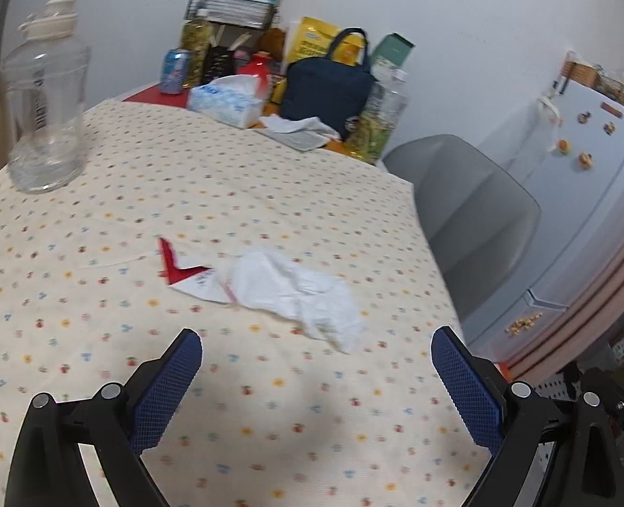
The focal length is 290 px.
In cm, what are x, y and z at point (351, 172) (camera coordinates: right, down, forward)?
(7.7, -15.9, 55.2)

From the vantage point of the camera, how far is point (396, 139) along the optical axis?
102.5 cm

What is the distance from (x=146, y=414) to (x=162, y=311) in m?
0.166

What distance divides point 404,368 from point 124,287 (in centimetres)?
26.8

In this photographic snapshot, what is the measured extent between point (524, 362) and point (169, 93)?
1870mm

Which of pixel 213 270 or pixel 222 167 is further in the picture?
pixel 222 167

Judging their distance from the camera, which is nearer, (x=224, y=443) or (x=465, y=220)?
(x=224, y=443)

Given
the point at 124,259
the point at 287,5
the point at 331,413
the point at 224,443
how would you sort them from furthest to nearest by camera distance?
1. the point at 287,5
2. the point at 124,259
3. the point at 331,413
4. the point at 224,443

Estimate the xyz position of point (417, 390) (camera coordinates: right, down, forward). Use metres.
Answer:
(0.100, 0.132, 0.242)

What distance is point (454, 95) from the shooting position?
2.936ft

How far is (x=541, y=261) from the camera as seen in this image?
2.794 feet

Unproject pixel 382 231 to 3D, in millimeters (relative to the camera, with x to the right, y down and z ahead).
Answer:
(106, -33, 429)

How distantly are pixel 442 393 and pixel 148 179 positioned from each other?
16.52 inches

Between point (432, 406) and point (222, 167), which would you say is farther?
point (222, 167)

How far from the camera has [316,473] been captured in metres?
0.161

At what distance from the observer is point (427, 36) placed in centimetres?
75.0

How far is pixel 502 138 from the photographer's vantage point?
97.3 centimetres

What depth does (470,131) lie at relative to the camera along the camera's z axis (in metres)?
0.990

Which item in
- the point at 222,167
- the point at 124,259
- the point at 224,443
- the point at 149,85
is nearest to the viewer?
the point at 224,443

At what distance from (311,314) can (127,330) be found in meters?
0.155

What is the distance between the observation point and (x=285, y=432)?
0.179 metres

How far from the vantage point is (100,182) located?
0.920ft

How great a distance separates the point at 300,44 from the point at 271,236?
652 mm
